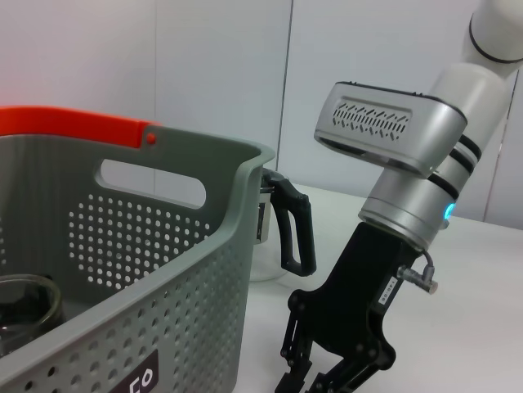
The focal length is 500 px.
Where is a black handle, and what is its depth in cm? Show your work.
Position in the image: (288, 200)
Edge pixels: (284, 178), (304, 276)
Size in pixels = √((304 − 284)² + (276 − 178)²) = 100 px
Real size ≈ 11.0 cm
Distance = focal length × real size ÷ size in pixels = 500 × 11.0 ÷ 100 = 55.0 cm
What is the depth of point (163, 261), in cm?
43.6
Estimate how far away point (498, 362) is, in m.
0.468
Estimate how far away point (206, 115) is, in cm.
73.9
